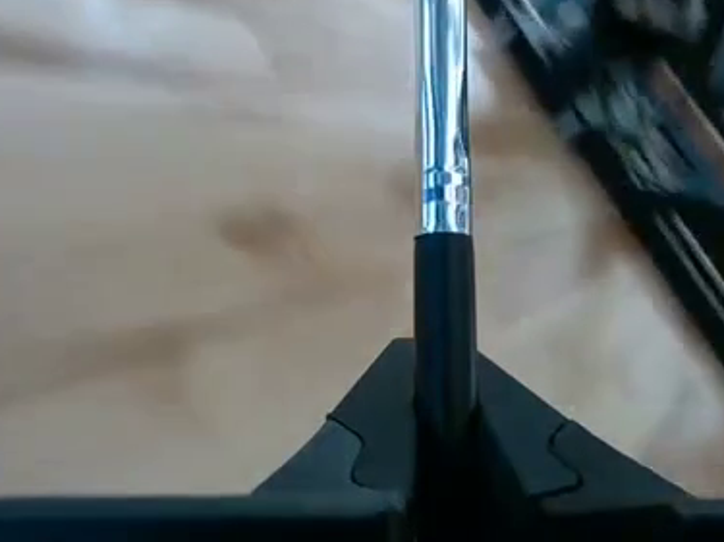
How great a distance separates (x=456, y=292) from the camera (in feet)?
0.27

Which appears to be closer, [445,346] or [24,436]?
[445,346]

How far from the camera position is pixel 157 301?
17.7 centimetres

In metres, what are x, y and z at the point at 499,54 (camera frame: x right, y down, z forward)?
(0.110, -0.172, 0.493)

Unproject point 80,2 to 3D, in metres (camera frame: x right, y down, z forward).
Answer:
(-0.096, -0.092, 0.214)

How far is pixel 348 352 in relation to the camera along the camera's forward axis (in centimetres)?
21.6

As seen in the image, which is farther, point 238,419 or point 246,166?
point 246,166

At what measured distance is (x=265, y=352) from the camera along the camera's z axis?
0.19 meters

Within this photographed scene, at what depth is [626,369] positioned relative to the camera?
359 mm

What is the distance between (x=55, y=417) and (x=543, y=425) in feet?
0.38

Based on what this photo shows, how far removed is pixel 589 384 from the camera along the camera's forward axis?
321 mm

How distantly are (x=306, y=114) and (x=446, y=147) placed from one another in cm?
19.4

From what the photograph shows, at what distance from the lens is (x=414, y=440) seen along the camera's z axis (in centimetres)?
6.9

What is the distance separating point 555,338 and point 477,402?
25.6 centimetres

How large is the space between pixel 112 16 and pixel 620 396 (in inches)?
11.87

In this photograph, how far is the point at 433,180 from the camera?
8.8 centimetres

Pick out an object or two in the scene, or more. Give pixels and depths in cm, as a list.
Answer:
- makeup brush (445, 201): 8.7 cm
- silver ferrule (445, 105): 8.8 cm

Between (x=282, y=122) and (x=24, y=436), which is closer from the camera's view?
(x=24, y=436)
